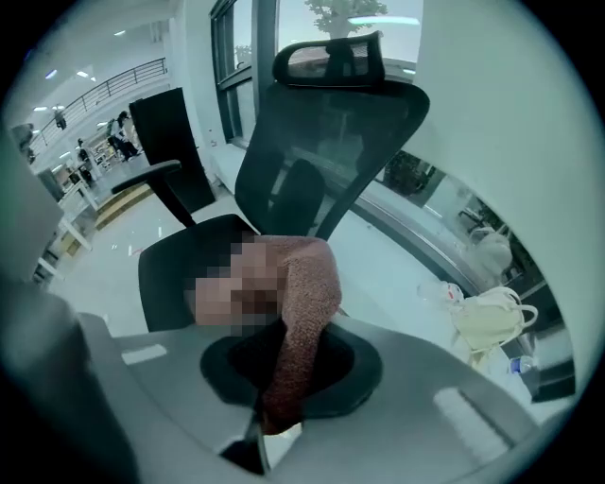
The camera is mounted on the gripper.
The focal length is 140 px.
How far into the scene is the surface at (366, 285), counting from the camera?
Around 47 centimeters.
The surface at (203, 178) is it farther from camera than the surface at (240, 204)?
yes
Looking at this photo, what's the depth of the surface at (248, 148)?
About 47 centimeters from the camera.
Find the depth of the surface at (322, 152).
The camera is 32 centimeters from the surface at (322, 152).
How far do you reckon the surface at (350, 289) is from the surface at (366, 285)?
Around 6 centimeters.
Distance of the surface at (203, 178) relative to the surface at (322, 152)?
About 127 centimeters.
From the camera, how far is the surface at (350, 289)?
About 47 centimeters from the camera.
